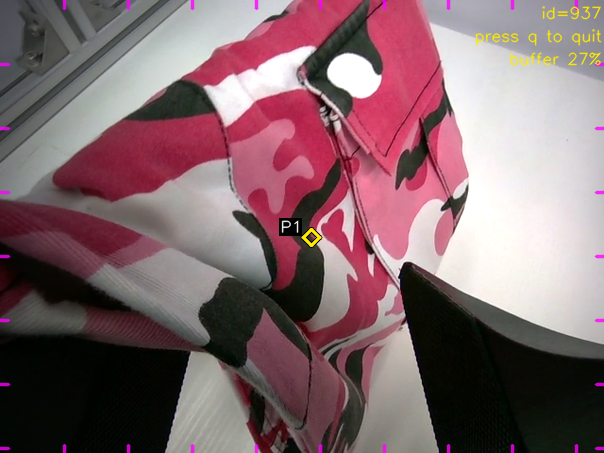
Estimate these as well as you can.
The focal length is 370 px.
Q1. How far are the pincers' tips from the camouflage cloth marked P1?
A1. 1 inch.

